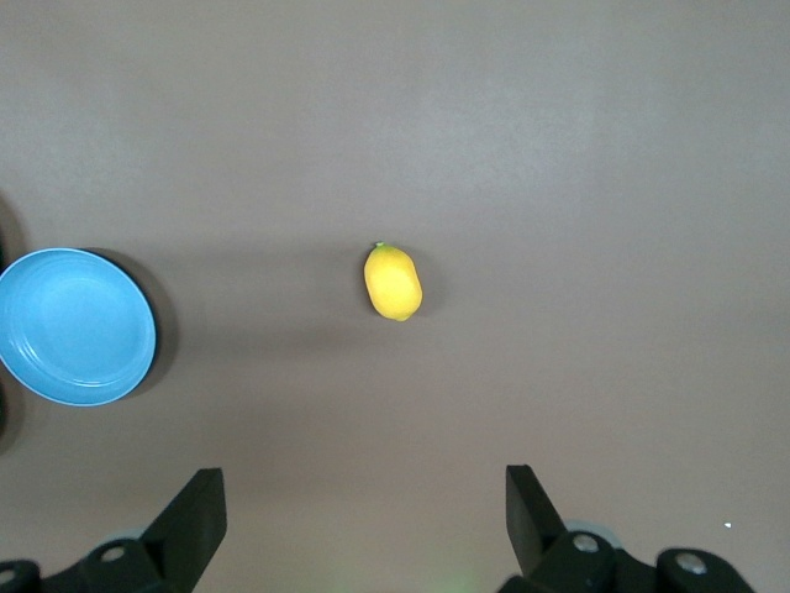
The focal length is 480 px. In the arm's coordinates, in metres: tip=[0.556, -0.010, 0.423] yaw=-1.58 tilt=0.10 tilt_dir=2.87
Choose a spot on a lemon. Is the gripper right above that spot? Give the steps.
Lemon: pixel (390, 272)
Going straight down, the gripper lands at: (392, 282)
Offset right in the picture ~ -0.002 m
Offset up in the picture ~ 0.011 m
Picture right, in the arm's axes = (cos(yaw), sin(yaw)) = (cos(-1.58), sin(-1.58)) = (-0.009, -1.000)
Picture up, in the arm's axes = (-sin(yaw), cos(yaw)) = (1.000, -0.009)
Move = offset right * picture right + offset up * picture up = -0.002 * (-0.009, -1.000) + 0.011 * (1.000, -0.009) = (0.011, 0.002) m
Target = tip + move = (0.556, -0.010) + (0.011, 0.002) = (0.567, -0.008) m
Length of the move = sqrt(0.011**2 + 0.002**2) = 0.011 m
Lined up (within 0.02 m)? 0.011 < 0.02, so yes
